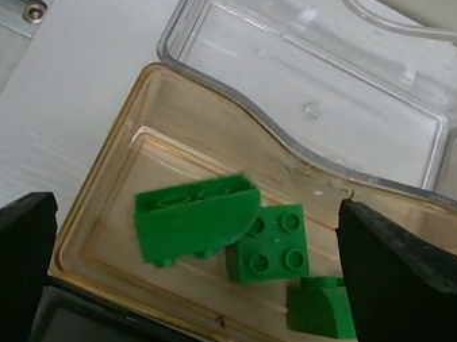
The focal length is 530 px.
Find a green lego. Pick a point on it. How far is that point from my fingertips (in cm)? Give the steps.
Where the fingertips would meet: pixel (193, 210), depth ≈ 14.9 cm
Green lego: pixel (271, 253), depth ≈ 22.5 cm
Ahead = object depth - fingertip depth = 22.5 - 14.9 = 7.6 cm
Right of the fingertips ≈ 3.0 cm
Down from the fingertips ≈ 2.7 cm
Distance = √(ahead² + right² + down²) = √(7.6² + 3.0² + 2.7²) = 8.6 cm
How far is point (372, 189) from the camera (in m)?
0.215
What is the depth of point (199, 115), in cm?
23.3
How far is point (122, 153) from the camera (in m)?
0.235
